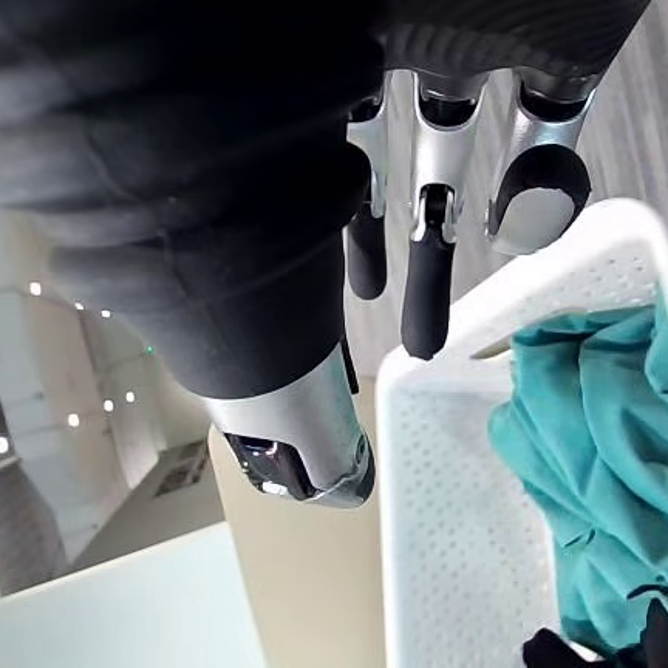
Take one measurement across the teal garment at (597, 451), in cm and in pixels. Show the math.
Real size ≈ 16.8 cm
Edge pixels: (563, 318), (643, 626)
Apparent size = √((643 - 563)² + (626 - 318)²) = 318 px
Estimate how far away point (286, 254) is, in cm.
5.3
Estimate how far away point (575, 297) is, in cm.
21.6
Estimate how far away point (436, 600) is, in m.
0.318
